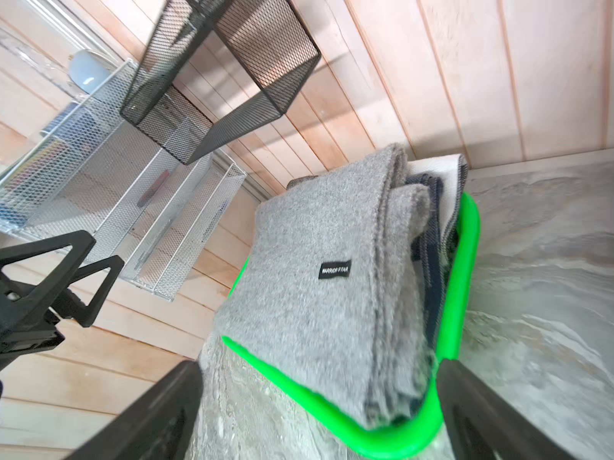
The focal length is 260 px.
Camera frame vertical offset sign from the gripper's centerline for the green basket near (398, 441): Down
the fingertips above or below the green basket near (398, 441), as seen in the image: Above
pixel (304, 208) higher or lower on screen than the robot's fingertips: Higher
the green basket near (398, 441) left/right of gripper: Right
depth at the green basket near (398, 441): 8 inches
